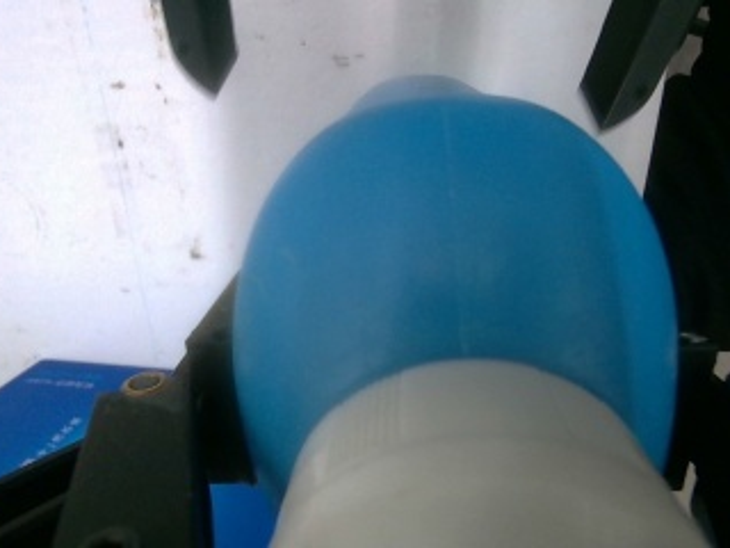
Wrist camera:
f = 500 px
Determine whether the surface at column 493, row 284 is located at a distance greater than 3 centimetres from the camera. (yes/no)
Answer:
Yes.
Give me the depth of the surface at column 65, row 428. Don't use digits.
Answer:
Twenty-eight centimetres.
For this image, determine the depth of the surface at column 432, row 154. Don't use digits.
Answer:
Seven centimetres.
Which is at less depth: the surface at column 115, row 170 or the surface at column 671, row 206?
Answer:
The surface at column 115, row 170.
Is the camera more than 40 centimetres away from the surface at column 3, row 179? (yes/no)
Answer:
No.
